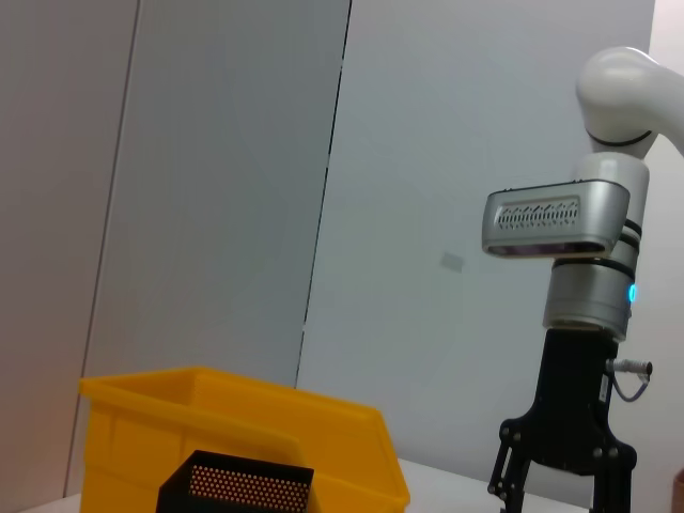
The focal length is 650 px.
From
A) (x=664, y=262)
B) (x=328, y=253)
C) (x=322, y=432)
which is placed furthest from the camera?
(x=664, y=262)

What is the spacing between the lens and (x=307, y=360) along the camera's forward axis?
3.007 ft

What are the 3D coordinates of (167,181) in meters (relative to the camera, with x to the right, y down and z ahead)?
(-0.161, -0.076, 0.629)

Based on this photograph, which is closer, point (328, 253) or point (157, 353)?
point (157, 353)

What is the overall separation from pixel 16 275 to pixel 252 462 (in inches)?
9.75

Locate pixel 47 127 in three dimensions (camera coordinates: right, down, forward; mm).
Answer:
(-220, -101, 503)

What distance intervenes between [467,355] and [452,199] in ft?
0.676

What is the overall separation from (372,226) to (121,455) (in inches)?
20.56

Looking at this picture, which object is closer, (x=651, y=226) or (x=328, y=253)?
(x=328, y=253)

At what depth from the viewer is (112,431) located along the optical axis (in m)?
0.457

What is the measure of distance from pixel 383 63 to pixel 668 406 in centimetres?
210.6

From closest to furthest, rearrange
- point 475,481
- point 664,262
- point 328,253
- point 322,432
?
point 322,432, point 475,481, point 328,253, point 664,262

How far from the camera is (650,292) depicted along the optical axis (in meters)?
2.424

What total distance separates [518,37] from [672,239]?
180.7 cm

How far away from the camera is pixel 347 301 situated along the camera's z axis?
0.903 metres

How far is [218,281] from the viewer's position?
72.2 cm

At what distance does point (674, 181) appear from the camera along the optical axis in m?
2.359

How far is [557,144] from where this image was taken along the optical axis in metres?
0.828

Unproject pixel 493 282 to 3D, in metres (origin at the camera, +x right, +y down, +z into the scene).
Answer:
(0.204, 0.029, 0.838)

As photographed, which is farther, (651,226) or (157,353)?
(651,226)

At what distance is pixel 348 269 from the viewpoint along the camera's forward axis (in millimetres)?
906

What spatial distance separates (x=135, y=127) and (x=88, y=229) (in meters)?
0.103

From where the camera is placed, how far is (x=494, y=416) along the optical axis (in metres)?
0.824
